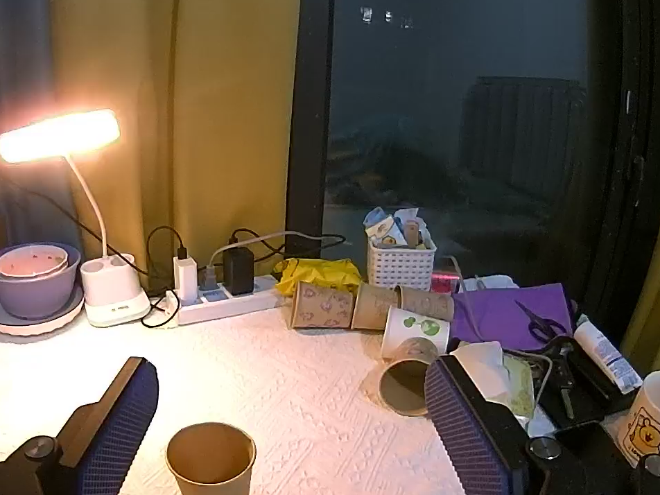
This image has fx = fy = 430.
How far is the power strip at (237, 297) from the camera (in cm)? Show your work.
True size ≈ 15.8 cm
Opposite edges: (180, 308), (276, 290)
Apparent size = √((276 − 180)² + (308 − 290)²) = 98 px
Distance = focal length × true size ÷ apparent size = 430 × 15.8 ÷ 98 = 69.3 cm
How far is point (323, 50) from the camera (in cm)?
67.0
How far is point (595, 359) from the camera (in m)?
0.428
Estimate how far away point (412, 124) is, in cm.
91.5
